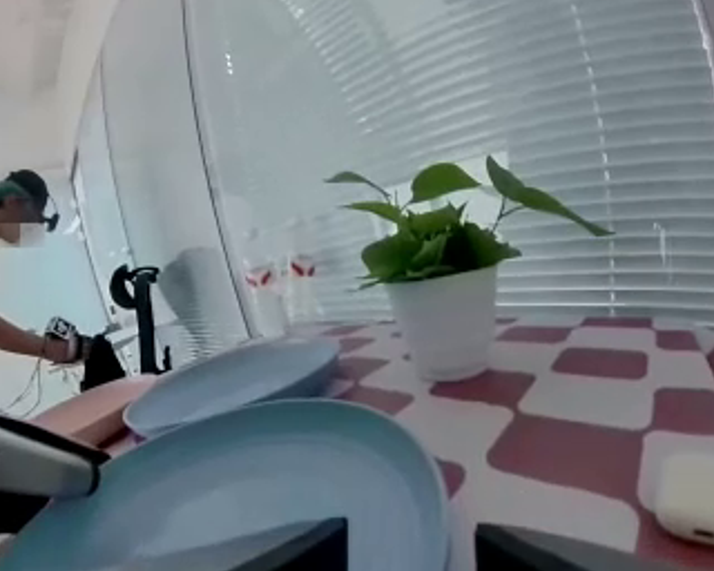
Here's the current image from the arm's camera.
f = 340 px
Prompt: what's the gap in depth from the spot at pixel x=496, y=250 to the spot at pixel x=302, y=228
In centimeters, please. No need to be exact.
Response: 43 centimeters

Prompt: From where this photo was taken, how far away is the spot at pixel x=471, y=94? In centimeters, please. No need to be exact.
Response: 46 centimeters

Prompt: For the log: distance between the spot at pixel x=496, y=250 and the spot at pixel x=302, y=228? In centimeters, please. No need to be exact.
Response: 49 centimeters

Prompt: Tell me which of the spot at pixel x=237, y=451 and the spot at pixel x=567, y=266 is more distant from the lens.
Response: the spot at pixel x=567, y=266

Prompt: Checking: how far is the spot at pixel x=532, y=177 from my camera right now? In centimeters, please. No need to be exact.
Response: 42 centimeters

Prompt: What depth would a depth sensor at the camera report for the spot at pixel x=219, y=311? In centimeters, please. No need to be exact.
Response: 111 centimeters

